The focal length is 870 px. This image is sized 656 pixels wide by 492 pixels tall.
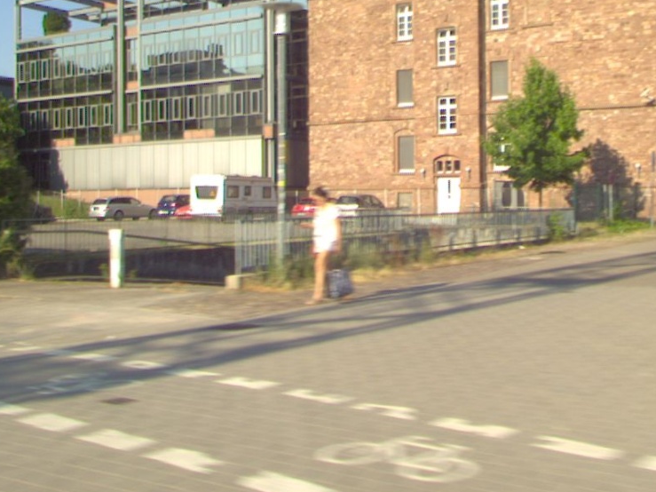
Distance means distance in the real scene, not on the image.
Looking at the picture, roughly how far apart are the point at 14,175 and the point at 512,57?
1331 inches

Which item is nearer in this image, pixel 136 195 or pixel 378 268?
pixel 378 268

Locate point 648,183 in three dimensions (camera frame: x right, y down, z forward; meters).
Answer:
(16.22, -3.03, 43.05)

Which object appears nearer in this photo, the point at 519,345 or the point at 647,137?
the point at 519,345

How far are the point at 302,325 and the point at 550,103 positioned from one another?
3024 cm

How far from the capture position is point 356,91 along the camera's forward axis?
53.0 m

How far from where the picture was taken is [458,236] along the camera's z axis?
22.1 meters

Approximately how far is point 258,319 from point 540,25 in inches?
1520

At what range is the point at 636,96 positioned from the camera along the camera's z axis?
1702 inches

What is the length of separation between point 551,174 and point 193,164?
29662 mm

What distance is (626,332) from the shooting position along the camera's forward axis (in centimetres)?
966

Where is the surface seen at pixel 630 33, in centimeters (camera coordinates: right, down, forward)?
(1553, -1045, 4321)

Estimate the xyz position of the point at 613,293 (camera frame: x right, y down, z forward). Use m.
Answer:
(4.38, 0.70, 13.16)

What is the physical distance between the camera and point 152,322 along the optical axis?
11215mm

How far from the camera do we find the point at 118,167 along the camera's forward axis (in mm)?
64565

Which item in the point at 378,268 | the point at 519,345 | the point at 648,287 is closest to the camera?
the point at 519,345

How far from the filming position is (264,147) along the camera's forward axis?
56878 millimetres

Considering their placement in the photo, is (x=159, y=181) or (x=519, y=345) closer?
(x=519, y=345)

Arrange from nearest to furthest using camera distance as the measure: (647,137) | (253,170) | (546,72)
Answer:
1. (546,72)
2. (647,137)
3. (253,170)

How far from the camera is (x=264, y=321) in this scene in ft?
37.1

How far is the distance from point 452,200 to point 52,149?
114 feet

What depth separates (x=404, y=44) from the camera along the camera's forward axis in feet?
167

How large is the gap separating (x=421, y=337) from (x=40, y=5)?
232ft
